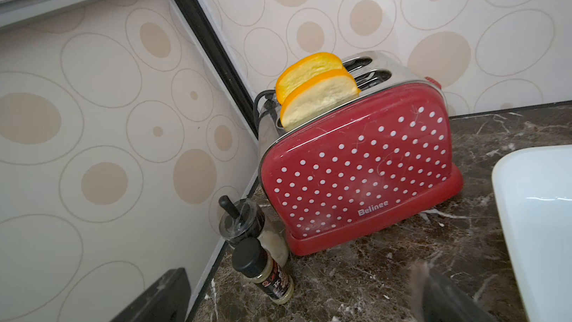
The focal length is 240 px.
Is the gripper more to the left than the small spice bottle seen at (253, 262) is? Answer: nope
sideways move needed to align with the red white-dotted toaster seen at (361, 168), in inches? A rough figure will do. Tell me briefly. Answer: Looks like 3in right.
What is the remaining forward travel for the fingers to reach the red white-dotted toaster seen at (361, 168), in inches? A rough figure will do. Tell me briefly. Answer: Looks like 7in.
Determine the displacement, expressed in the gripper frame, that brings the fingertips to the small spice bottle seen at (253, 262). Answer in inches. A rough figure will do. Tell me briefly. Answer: It's 2in left, 6in down and 5in forward in the gripper's frame.
